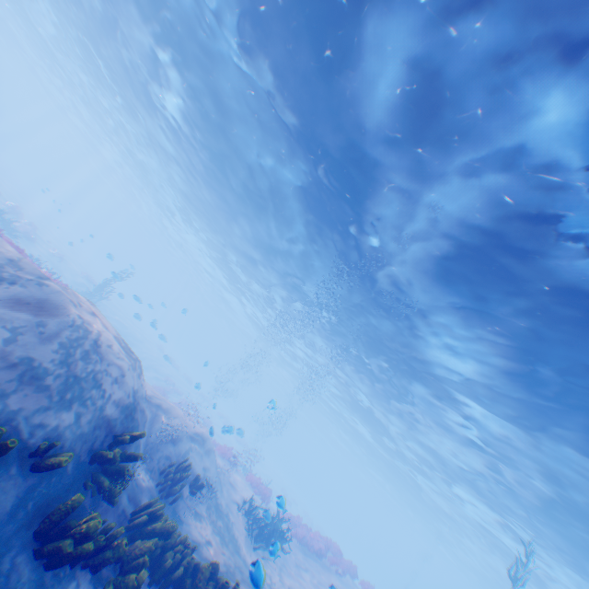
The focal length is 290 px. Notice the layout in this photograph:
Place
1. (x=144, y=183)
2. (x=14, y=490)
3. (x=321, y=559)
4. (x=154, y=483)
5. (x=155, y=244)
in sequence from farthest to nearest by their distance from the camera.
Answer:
(x=155, y=244)
(x=144, y=183)
(x=321, y=559)
(x=154, y=483)
(x=14, y=490)

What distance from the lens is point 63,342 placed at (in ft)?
17.6

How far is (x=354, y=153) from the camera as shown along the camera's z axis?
416 inches

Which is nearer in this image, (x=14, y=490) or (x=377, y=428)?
(x=14, y=490)

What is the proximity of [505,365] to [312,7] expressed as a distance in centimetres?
1402

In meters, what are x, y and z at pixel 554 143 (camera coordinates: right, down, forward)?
(5.66, -3.30, 6.41)

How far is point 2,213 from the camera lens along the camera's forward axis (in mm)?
20625

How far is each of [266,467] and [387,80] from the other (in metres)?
52.4

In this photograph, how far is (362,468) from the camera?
203 ft

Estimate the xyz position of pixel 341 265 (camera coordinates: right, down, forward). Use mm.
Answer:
(2590, -1584, 16094)

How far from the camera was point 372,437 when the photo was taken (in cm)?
3681

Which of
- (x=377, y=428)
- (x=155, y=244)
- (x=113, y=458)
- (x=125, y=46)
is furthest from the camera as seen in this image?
(x=155, y=244)

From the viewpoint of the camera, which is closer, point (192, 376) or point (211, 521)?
point (211, 521)

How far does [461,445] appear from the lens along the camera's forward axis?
19484mm

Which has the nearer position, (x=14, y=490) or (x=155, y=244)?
(x=14, y=490)

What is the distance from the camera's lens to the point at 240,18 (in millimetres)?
10508

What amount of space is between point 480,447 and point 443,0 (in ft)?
68.3

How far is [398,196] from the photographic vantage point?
1036 cm

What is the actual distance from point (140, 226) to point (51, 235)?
47525 millimetres

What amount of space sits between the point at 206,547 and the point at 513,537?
91.7 feet

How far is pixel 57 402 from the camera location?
491cm

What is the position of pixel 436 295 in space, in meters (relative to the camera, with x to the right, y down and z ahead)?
(5.87, 0.06, 12.16)

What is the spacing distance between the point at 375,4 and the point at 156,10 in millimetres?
12329
